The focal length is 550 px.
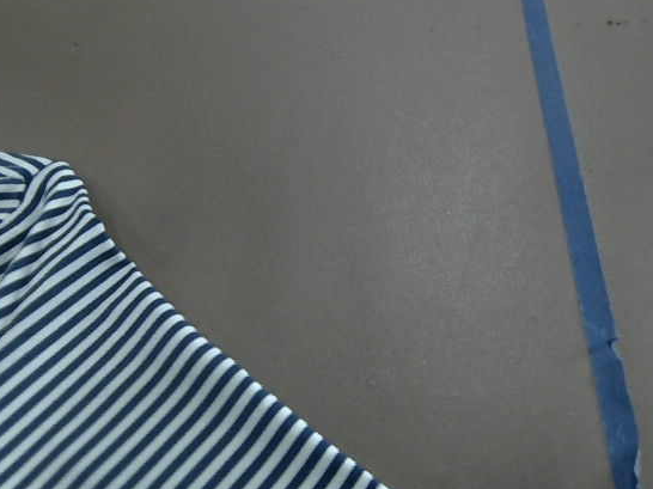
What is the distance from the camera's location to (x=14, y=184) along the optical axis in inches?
8.64

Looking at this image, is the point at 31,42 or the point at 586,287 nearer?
the point at 586,287

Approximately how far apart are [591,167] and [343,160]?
96 mm

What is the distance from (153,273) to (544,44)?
194mm

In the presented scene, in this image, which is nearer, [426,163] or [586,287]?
[586,287]

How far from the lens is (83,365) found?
18.7 centimetres

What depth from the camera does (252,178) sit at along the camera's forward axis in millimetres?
222

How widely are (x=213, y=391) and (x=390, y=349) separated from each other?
0.059 meters

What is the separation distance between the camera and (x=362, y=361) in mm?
184

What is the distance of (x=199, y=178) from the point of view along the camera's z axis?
22.4 centimetres

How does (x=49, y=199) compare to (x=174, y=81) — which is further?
(x=174, y=81)

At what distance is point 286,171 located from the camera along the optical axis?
0.729ft

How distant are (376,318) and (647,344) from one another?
89 mm

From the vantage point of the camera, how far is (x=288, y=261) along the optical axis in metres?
0.203

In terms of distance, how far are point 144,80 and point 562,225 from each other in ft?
0.619

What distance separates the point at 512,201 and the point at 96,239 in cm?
15.6

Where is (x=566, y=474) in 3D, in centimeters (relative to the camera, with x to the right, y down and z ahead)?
(7.1, 6.8, 16.4)

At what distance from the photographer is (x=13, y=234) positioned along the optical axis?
0.689 ft

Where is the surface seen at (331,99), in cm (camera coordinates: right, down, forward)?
(0.2, -6.2, 23.8)

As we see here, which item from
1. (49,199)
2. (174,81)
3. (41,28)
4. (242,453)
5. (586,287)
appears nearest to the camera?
(242,453)

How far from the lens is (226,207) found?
0.710 ft

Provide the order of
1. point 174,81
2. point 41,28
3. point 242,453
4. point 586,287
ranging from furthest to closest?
point 41,28 > point 174,81 > point 586,287 > point 242,453

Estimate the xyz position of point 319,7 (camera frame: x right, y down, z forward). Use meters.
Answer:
(-0.003, -0.114, 0.266)
